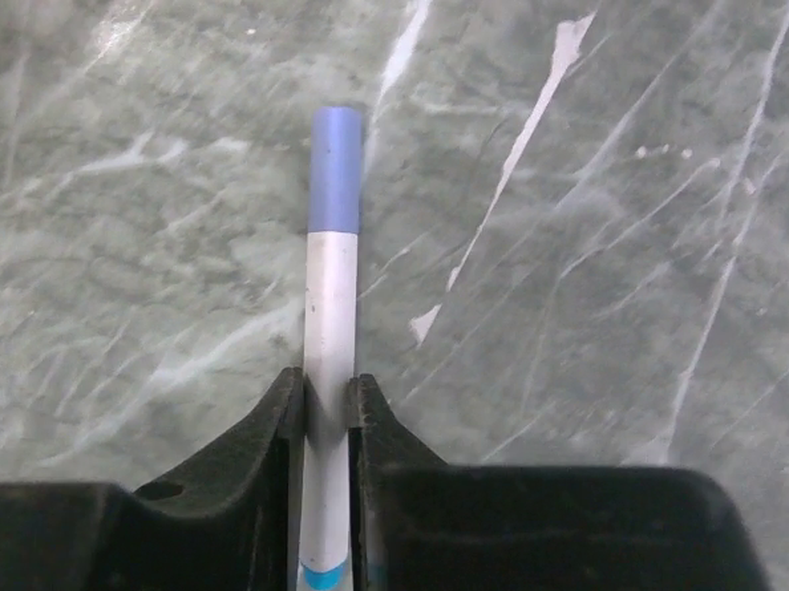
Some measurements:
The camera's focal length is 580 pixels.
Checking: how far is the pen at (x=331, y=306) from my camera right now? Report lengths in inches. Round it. 6in.
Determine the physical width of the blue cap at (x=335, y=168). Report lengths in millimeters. 12mm.
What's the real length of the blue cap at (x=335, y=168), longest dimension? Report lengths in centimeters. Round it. 3cm.
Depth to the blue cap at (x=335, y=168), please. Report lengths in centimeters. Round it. 14cm.
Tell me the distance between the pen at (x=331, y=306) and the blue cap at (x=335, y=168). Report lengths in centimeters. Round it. 3cm.
